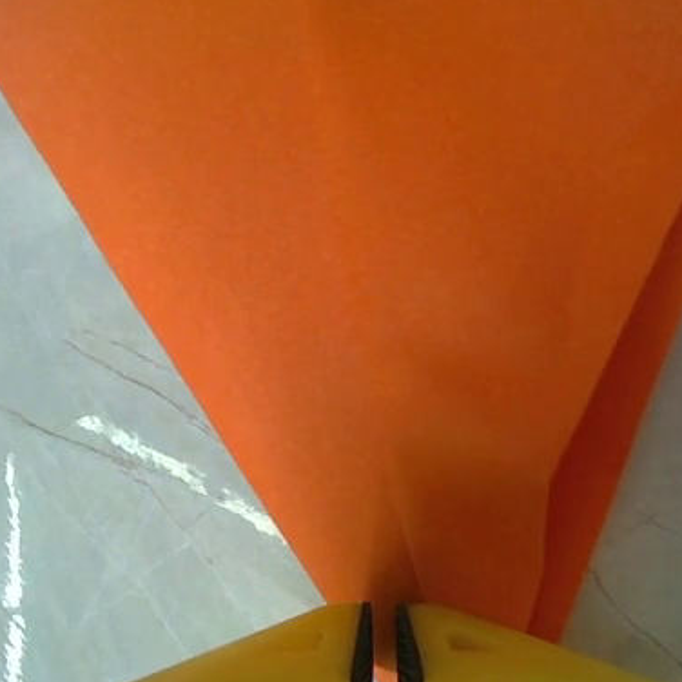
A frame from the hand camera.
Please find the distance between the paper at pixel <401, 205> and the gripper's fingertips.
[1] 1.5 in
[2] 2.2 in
[2] 2.2 in
